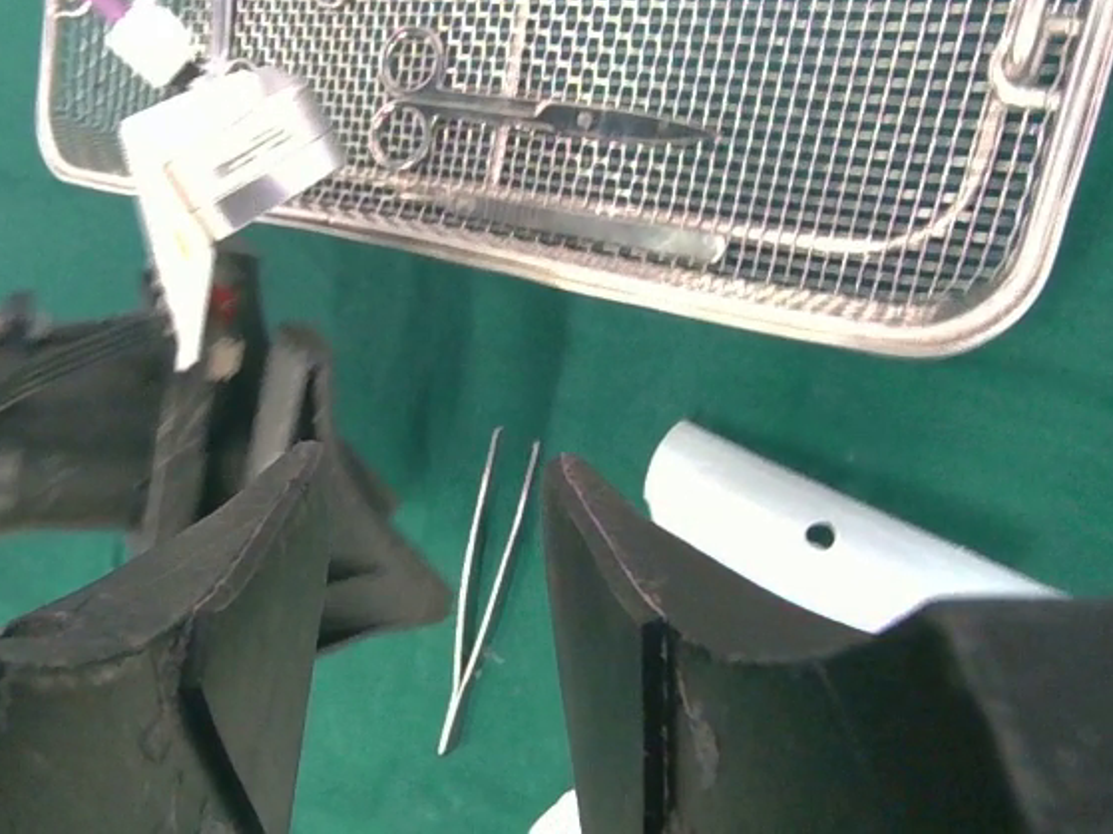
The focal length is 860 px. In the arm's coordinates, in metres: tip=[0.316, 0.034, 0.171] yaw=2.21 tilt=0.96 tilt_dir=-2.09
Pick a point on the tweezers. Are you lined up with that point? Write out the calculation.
Tweezers: at (462, 673)
Going straight down, the gripper lands at: (676, 409)
Error right in the picture: about -0.086 m
Error up in the picture: about -0.108 m
Picture right, in the arm's axes = (cos(yaw), sin(yaw)) = (cos(2.21), sin(2.21)) = (-0.597, 0.803)
Picture up, in the arm's axes = (-sin(yaw), cos(yaw)) = (-0.803, -0.597)
Move = error right * picture right + error up * picture up = -0.086 * (-0.597, 0.803) + (-0.108) * (-0.803, -0.597) = (0.138, -0.005) m
Goal = tip + move = (0.316, 0.034) + (0.138, -0.005) = (0.454, 0.029) m
Length of the move = sqrt(0.138^2 + (-0.005)^2) = 0.138 m
Lined up (within 0.02 m)? 0.138 >= 0.02, so no
